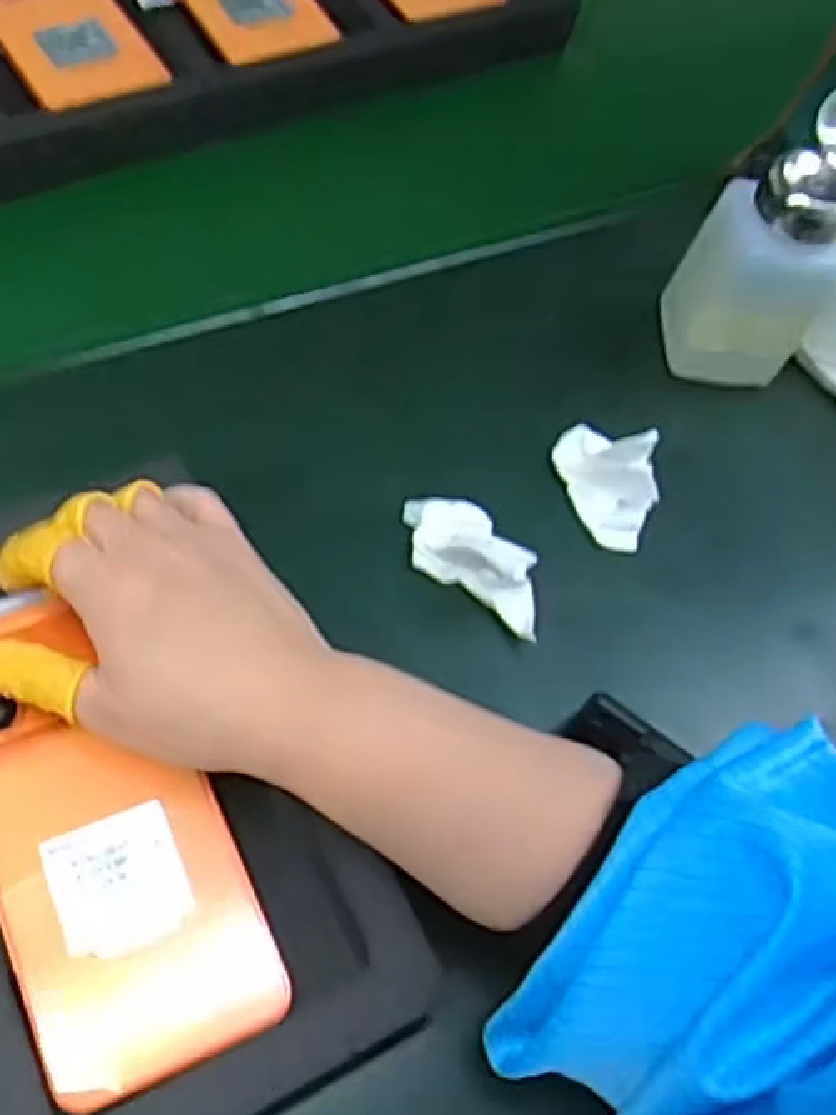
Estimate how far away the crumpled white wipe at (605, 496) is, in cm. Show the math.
Endpoints: (603, 434), (603, 549)
Real span ≈ 5.0 cm
Apparent span = 549 − 434 = 115 px
Focal length ≈ 1040 px
Distance = focal length × real span ÷ apparent span = 1040 × 5.0 ÷ 115 = 45.2 cm
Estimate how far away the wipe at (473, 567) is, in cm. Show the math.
Endpoints: (403, 507), (534, 596)
Real span ≈ 6.4 cm
Apparent span = √((534 − 403)² + (596 − 507)²) = 158 px
Distance = focal length × real span ÷ apparent span = 1040 × 6.4 ÷ 158 = 42.1 cm
